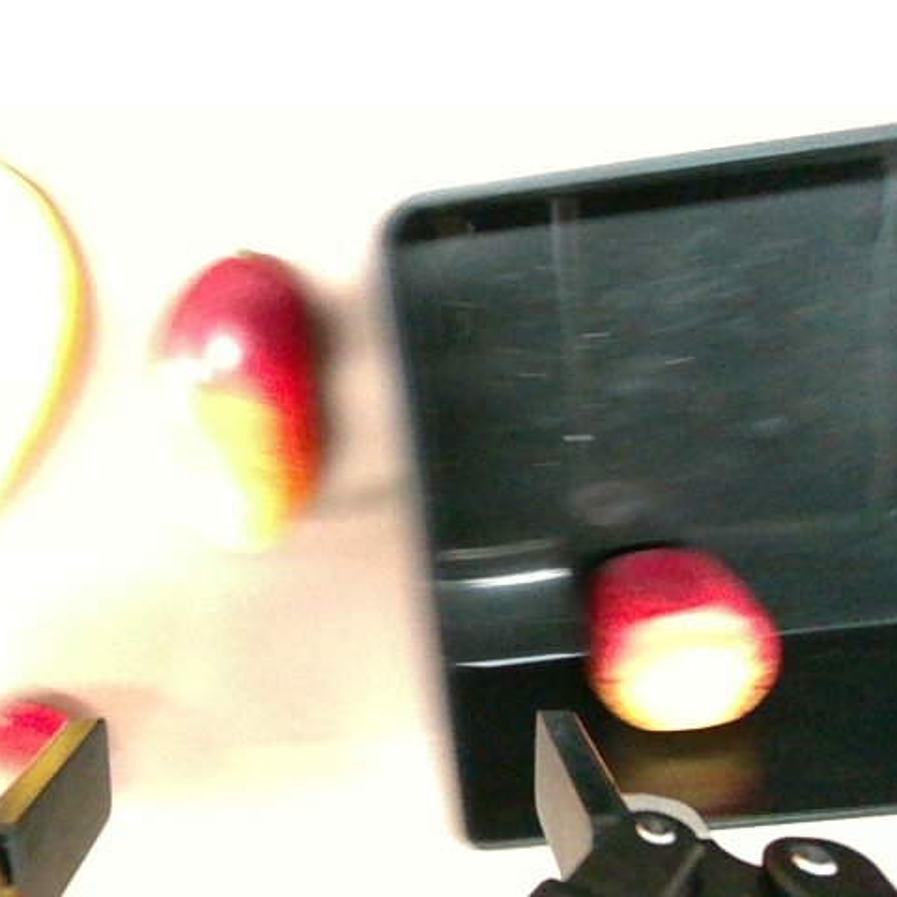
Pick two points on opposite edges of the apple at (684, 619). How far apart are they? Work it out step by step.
Physical size ≈ 7.6 cm
Opposite edges: (684, 548), (684, 729)
Size in pixels = 729 − 548 = 181 px
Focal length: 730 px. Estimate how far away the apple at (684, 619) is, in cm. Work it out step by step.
Distance from the camera = focal length × physical size ÷ size in pixels = 730 × 7.6 ÷ 181 = 30.7 cm
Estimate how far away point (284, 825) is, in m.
0.41
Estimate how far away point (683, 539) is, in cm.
33.9
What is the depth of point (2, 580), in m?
0.35
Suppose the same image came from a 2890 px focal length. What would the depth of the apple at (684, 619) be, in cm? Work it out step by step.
Distance from the camera = focal length × physical size ÷ size in pixels = 2890 × 7.6 ÷ 181 = 121.3 cm
